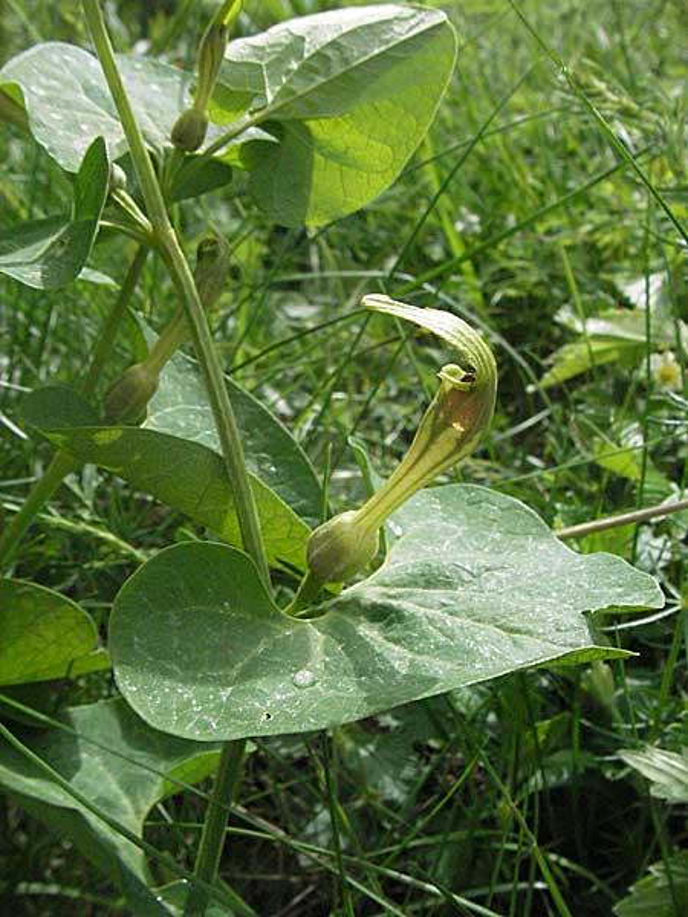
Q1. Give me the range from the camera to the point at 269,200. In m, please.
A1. About 0.276 meters

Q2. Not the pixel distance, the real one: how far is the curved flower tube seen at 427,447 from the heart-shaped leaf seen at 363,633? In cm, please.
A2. About 2.5 centimeters

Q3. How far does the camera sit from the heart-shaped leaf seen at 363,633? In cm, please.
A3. About 22.3 centimeters

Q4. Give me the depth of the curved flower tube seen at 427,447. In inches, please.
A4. About 9.0 inches

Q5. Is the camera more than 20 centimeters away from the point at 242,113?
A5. Yes

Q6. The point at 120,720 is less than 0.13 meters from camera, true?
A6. No

